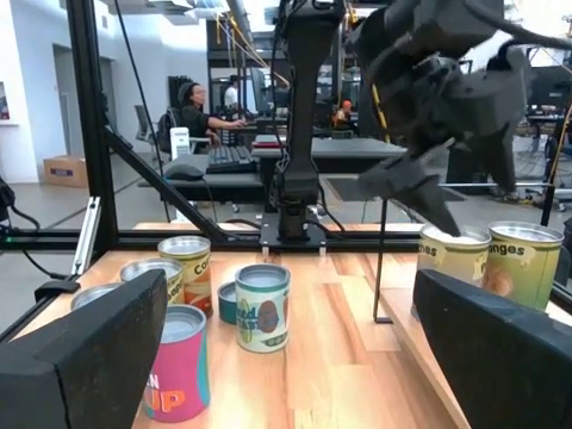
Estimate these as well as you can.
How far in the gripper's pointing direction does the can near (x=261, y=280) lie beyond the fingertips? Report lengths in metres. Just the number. 0.297
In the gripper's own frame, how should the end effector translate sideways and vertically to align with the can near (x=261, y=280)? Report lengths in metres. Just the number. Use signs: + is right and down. (-0.009, 0.169)
